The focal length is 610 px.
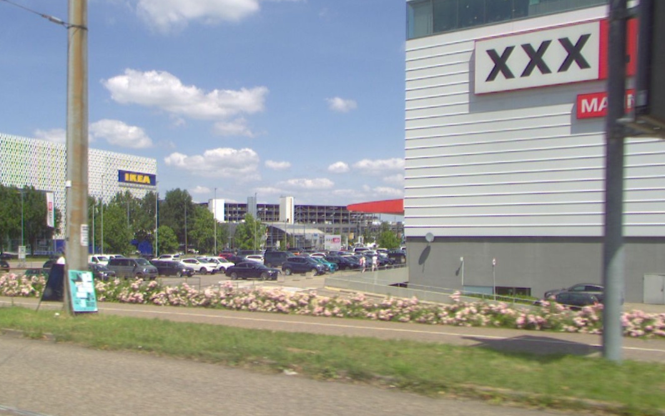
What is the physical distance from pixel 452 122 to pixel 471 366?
5000 cm

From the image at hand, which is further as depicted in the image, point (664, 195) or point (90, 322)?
point (664, 195)

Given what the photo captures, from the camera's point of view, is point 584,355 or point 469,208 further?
point 469,208

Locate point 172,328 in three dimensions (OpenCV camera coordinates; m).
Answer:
(-2.85, 2.06, 10.54)

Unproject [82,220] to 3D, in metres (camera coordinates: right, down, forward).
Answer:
(-5.21, 0.24, 12.23)

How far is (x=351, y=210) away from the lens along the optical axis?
59.8 m

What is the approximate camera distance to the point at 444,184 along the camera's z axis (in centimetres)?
5637

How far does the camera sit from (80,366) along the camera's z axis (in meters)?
7.81

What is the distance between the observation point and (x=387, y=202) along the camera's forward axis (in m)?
58.4

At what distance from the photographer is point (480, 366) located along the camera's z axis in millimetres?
7978

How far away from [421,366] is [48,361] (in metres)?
5.11

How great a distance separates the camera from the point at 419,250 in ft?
188

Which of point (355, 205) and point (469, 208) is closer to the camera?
point (469, 208)

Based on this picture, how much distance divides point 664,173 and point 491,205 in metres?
12.1

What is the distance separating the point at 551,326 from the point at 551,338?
38.2 inches

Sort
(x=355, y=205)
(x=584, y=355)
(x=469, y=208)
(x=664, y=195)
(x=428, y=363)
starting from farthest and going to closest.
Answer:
(x=355, y=205)
(x=469, y=208)
(x=664, y=195)
(x=584, y=355)
(x=428, y=363)

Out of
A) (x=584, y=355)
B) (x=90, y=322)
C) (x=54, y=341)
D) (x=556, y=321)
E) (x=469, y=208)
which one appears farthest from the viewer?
(x=469, y=208)

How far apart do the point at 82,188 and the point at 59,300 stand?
2.45 m

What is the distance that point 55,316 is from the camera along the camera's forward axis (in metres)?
11.5

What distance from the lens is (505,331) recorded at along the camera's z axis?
39.0 feet

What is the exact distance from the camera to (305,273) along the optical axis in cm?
5183

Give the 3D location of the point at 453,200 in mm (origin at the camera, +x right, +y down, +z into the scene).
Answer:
(10239, -492, 56064)

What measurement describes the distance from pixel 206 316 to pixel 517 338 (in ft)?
20.5
